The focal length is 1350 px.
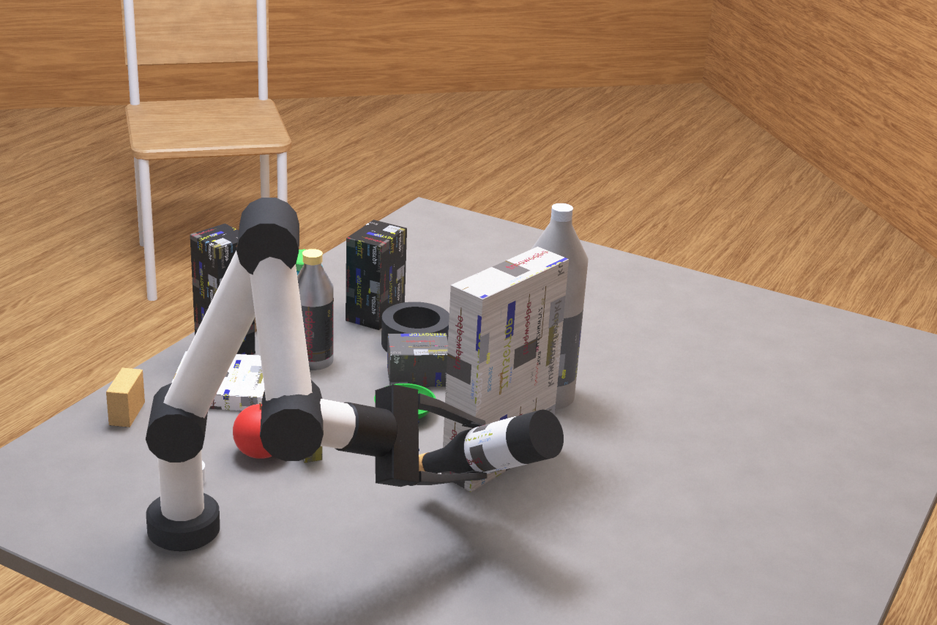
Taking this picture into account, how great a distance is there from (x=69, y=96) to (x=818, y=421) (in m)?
4.01

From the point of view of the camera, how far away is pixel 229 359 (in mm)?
1597

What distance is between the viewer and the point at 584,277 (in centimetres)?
195.8

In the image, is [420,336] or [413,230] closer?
[420,336]

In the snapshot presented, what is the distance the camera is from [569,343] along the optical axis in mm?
1989

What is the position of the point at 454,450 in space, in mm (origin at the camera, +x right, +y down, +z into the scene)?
(-18, 174, 1708)

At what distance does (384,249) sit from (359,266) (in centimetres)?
5.5

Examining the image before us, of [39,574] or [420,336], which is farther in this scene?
[420,336]

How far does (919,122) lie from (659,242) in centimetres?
94.8

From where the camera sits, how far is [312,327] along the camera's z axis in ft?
6.79

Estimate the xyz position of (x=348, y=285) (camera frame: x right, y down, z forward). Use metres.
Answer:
(-0.196, -0.045, 2.221)

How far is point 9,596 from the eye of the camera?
2719 millimetres

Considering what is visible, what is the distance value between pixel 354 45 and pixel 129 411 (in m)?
3.80

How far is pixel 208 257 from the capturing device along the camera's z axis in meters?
2.03

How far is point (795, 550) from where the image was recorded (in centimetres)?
175.2

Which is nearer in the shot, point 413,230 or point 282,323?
point 282,323

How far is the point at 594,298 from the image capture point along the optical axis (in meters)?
2.38

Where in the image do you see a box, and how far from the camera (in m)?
(375, 272), 2.187 m
